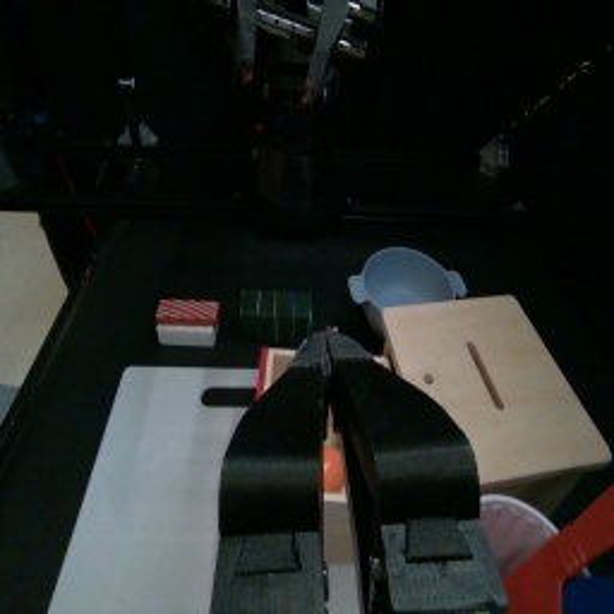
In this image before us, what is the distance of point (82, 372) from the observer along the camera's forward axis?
45.6 cm

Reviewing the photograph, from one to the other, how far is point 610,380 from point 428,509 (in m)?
0.555

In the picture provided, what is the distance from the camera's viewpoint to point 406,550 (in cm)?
6.8

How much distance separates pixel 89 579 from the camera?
12.44 inches

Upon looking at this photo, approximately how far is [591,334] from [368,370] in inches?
22.91

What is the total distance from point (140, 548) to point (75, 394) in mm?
180

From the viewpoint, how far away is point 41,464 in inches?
14.97

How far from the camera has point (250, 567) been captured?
0.221 feet

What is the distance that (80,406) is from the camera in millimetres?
426

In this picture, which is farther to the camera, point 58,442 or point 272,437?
point 58,442

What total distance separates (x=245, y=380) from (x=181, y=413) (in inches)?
3.17

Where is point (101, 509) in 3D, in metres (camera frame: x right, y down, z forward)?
(-0.194, 0.143, 0.354)

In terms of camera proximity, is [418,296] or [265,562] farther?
[418,296]

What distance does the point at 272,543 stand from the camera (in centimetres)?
7.0

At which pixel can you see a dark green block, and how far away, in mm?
(277, 308), 481 mm

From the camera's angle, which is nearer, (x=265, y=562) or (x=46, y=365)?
(x=265, y=562)

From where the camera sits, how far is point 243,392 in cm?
45.1

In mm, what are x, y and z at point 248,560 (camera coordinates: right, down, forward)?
(-11, 34, 68)
